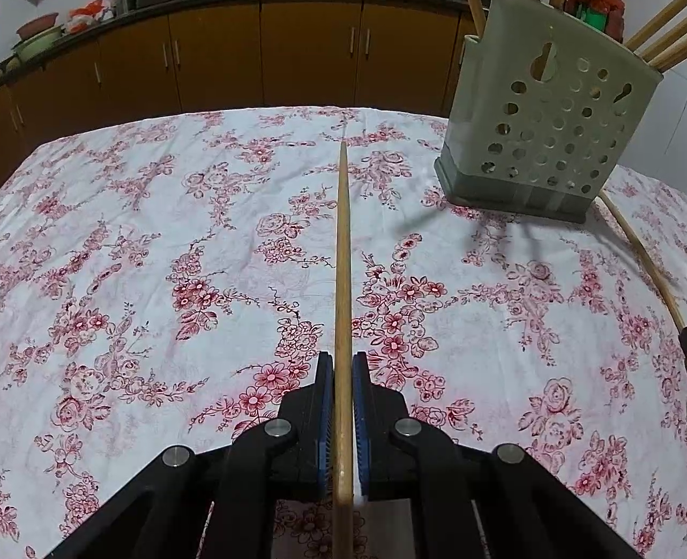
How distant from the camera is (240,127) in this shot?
0.264m

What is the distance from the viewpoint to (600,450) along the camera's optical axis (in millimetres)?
105

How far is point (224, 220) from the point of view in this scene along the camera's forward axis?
7.25 inches

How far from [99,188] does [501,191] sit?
11.89 inches

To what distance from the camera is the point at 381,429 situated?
0.251 feet

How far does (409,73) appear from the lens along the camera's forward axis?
113.0 cm

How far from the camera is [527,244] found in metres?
0.190

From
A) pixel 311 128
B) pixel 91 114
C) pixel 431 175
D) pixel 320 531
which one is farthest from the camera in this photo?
pixel 91 114

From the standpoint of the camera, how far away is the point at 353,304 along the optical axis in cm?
15.2

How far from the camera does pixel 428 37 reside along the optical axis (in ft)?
3.285

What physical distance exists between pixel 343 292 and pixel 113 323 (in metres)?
0.115

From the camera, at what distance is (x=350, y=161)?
0.762 ft

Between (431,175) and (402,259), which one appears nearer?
(402,259)

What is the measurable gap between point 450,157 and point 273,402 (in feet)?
0.623

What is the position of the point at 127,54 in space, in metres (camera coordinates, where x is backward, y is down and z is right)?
(-0.930, -0.957, -0.917)

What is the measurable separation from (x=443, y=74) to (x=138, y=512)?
4.811 ft

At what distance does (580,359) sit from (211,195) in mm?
239

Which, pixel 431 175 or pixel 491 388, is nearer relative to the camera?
pixel 491 388

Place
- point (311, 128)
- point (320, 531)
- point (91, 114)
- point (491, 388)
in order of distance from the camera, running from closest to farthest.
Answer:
point (320, 531)
point (491, 388)
point (311, 128)
point (91, 114)

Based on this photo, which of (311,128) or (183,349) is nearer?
(183,349)

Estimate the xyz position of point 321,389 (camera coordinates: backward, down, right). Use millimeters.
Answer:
(-95, 33, -6)

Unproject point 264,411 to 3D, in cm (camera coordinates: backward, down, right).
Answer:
(-11.8, 5.1, -3.0)

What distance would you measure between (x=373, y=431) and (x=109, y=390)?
0.385 feet
